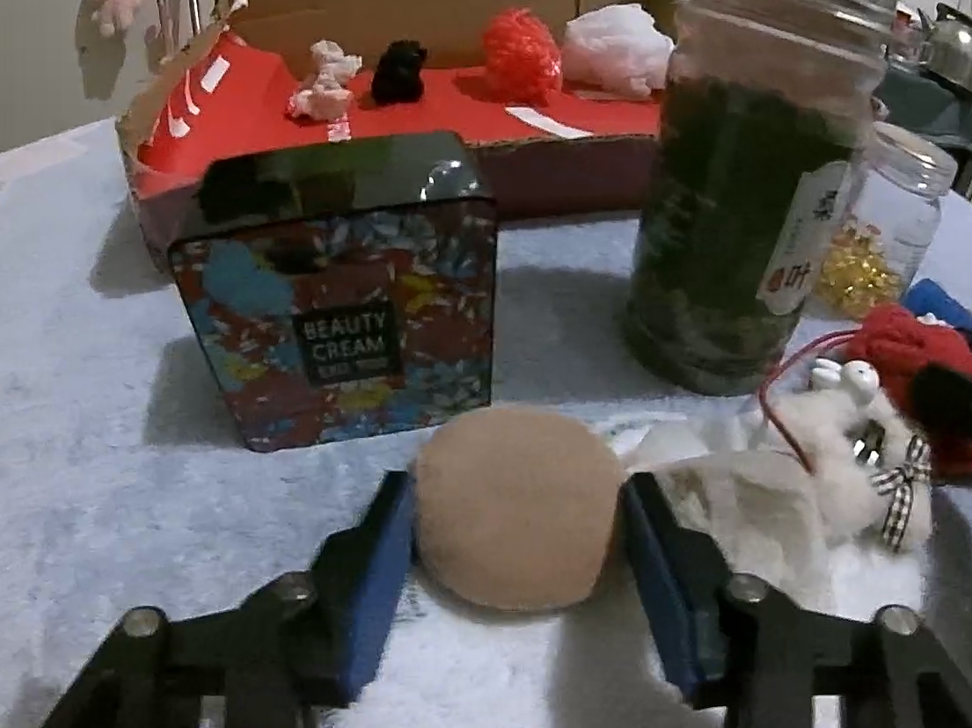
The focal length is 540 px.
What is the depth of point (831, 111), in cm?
9.8
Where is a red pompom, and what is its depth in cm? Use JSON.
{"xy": [519, 50], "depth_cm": 30.2}
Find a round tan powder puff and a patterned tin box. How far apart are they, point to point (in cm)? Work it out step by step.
Round tan powder puff: at (515, 491), depth ≈ 10.8 cm
Patterned tin box: at (333, 273), depth ≈ 10.3 cm
Offset across the image ≈ 5.7 cm
Depth offset = 10.8 - 10.3 = 0.5 cm
Straight-line distance = sqrt(offset across the image^2 + depth offset^2) = sqrt(5.7^2 + 0.5^2) = 5.7 cm
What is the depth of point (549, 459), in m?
0.113
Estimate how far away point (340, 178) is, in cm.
10.5
